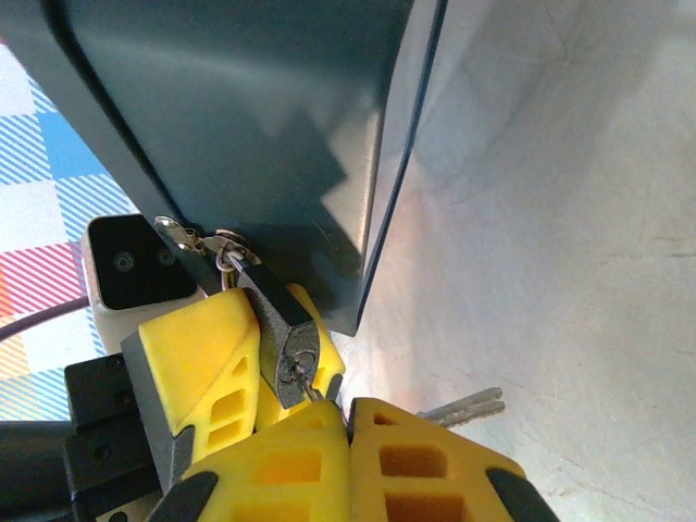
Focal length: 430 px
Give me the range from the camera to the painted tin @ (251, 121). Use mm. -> About 78 mm.
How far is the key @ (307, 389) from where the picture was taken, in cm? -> About 12.6 cm.
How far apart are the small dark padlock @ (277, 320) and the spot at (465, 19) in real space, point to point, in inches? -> About 6.2 in.
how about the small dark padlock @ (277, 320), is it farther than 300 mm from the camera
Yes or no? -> No.
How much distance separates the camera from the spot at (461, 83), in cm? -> About 19.6 cm.
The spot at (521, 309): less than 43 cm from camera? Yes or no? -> Yes.
